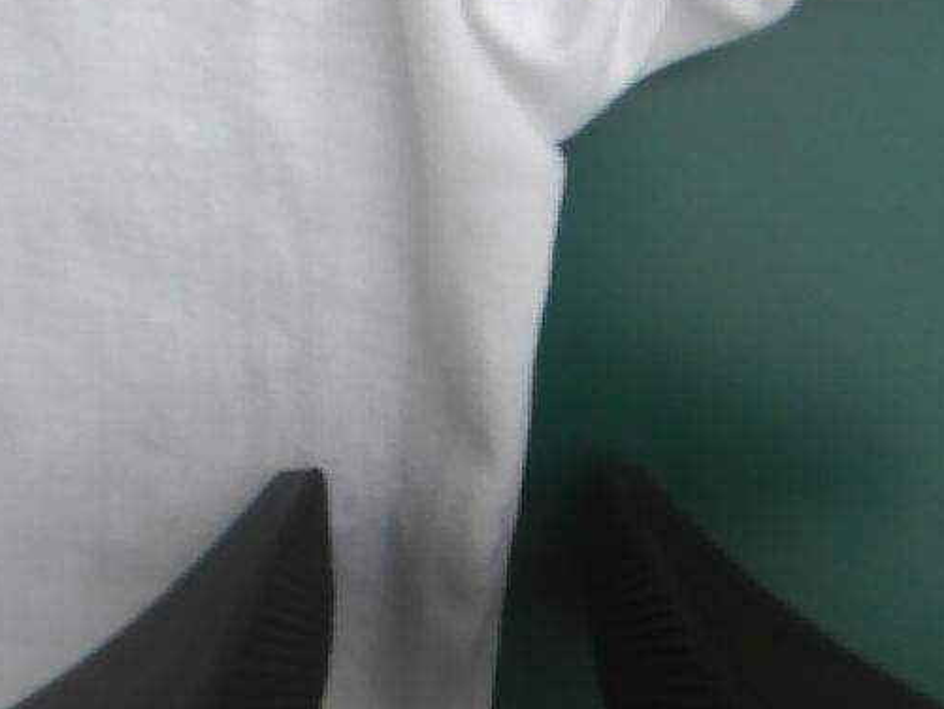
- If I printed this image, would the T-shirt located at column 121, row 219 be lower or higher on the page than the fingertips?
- The T-shirt located at column 121, row 219 is higher in the image.
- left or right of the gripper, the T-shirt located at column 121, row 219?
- Confirmed: left.
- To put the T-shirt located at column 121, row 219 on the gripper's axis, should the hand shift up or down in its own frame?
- It's up.
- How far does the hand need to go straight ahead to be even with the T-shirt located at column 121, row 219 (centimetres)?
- 1 centimetre from the fingertips.
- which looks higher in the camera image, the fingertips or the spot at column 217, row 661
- The fingertips are higher in the camera image.
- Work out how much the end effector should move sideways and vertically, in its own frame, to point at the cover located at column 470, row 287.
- You'd move 0.2 centimetres to the right and 3.2 centimetres up.
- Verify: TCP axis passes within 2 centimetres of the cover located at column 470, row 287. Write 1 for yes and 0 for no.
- 0
